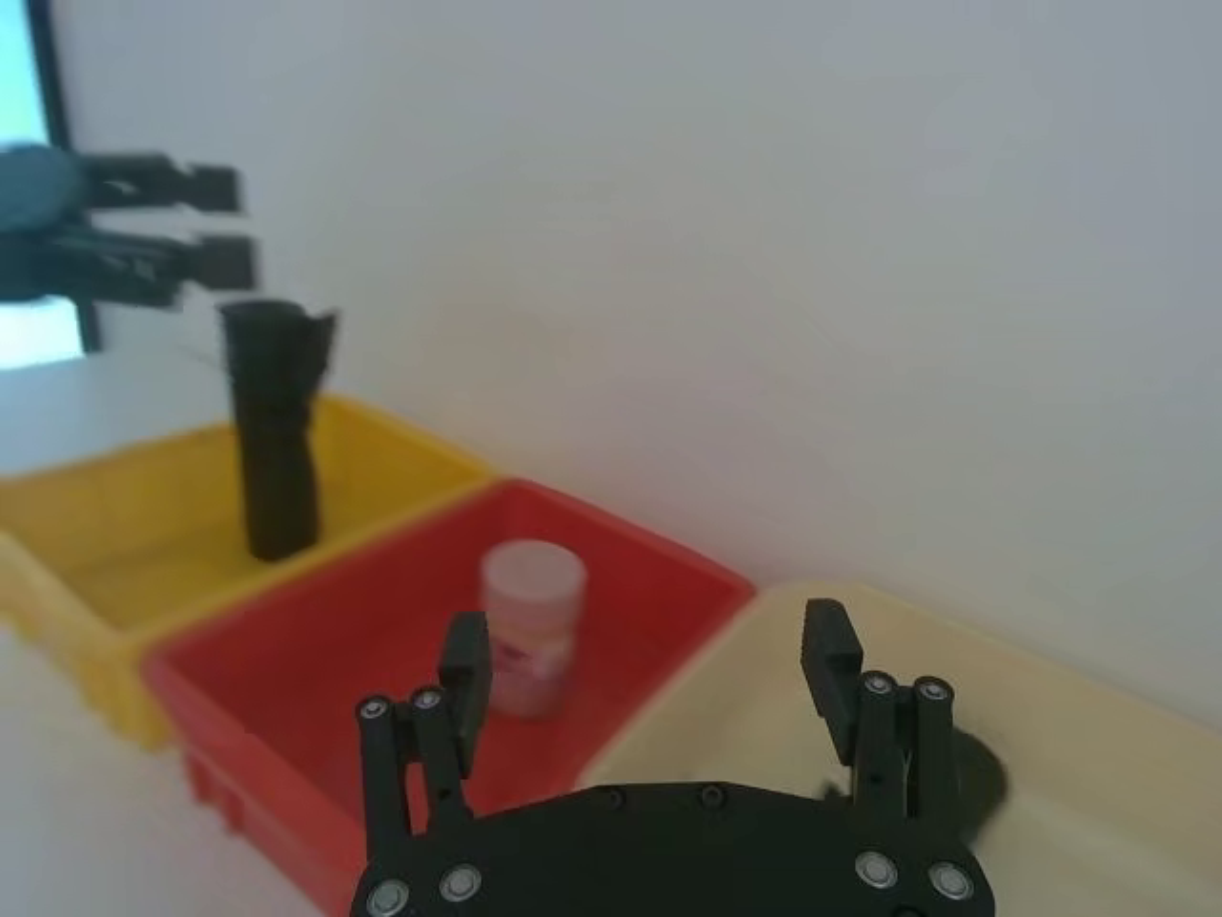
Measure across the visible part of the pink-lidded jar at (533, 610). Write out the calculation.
Actual size ~ 9.0 cm
Edges: (533, 541), (533, 717)
Size in the image = 717 - 541 = 176 px
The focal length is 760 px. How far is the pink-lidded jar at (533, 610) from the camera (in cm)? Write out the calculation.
Depth = focal length * actual size / size in the image = 760 * 9.0 / 176 = 38.9 cm
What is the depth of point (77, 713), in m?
0.358
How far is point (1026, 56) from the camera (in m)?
0.327
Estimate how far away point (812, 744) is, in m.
0.407
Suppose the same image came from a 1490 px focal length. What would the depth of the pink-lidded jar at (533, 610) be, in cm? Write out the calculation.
Depth = focal length * actual size / size in the image = 1490 * 9.0 / 176 = 76.2 cm
